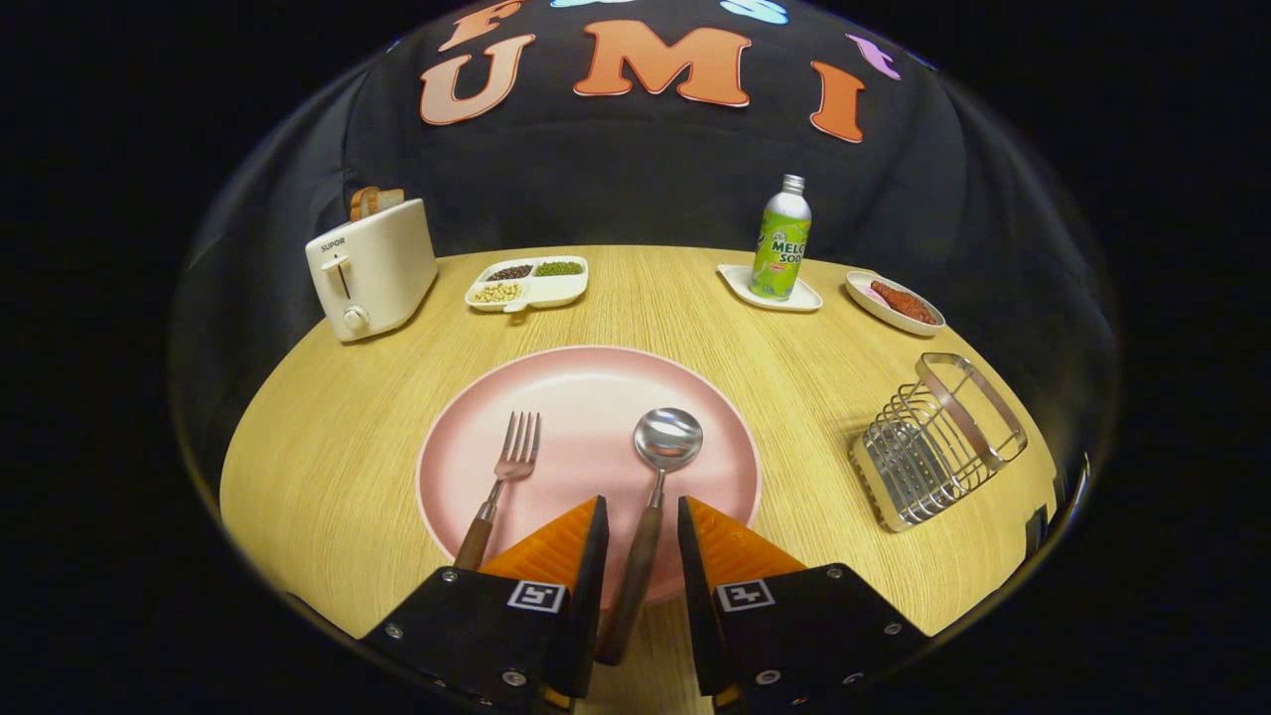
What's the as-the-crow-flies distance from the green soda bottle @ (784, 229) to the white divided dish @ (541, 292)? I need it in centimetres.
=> 30.2 cm.
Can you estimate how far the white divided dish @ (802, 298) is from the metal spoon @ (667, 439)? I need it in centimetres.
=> 34.4 cm.
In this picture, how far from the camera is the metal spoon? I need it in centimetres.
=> 19.2 cm.
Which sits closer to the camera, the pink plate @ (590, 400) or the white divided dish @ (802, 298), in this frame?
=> The pink plate.
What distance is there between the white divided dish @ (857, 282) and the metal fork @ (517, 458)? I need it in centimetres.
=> 58.4 cm.
